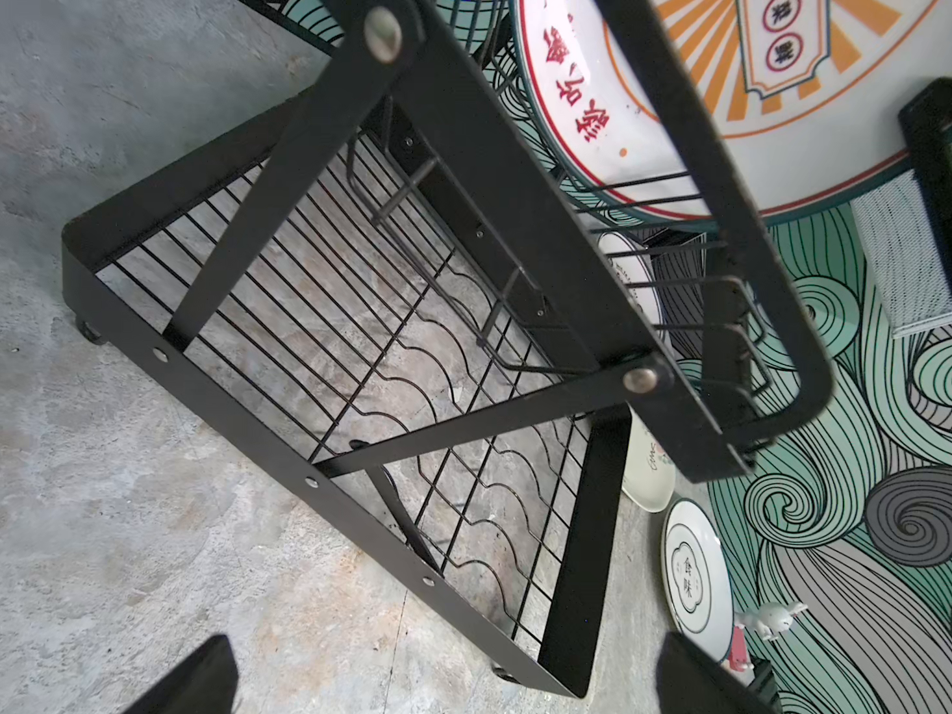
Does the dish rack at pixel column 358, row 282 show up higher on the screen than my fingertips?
Yes.
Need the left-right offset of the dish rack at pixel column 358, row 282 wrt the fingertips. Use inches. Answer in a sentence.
To line the gripper up with the dish rack at pixel column 358, row 282, it needs to move 2.7 inches left.
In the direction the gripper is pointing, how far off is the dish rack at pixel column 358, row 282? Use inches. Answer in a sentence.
For the fingertips to be even with the dish rack at pixel column 358, row 282, the arm must advance 12.0 inches.
